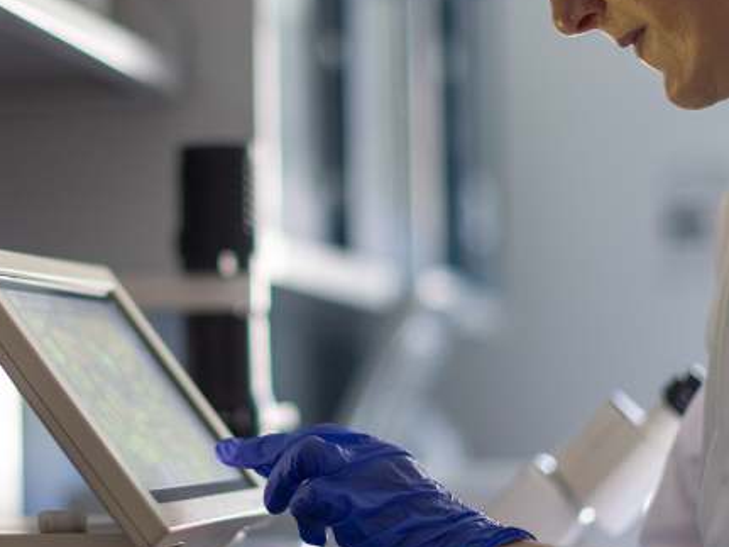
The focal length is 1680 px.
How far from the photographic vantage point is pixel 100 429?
1153 mm

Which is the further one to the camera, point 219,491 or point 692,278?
point 692,278

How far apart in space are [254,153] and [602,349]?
3.43 m

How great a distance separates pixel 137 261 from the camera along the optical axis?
6.61ft

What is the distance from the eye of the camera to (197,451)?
1.39m

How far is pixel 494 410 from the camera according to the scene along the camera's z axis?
209 inches

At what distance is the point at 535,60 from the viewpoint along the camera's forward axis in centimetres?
539

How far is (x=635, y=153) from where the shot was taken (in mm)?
5290

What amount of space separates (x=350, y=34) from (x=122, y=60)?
1.61 meters

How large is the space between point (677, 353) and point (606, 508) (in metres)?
3.60

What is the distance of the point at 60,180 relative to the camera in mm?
2026

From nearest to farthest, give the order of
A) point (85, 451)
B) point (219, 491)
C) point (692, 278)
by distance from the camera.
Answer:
point (85, 451), point (219, 491), point (692, 278)

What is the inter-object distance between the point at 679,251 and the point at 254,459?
4.05 m

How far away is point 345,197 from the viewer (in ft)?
10.7

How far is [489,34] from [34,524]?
414 cm

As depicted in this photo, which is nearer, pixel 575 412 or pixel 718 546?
pixel 718 546

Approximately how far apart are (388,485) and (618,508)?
0.51 m

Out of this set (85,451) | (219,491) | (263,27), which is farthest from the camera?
(263,27)

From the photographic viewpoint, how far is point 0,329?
1.14 meters

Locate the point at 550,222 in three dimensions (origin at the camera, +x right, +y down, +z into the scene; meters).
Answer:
(0.59, -0.16, 5.31)

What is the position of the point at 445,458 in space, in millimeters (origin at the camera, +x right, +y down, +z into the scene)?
(229, 519, 4739)

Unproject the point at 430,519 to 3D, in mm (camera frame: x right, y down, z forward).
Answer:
(46, 172, 1183)

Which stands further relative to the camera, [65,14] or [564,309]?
[564,309]
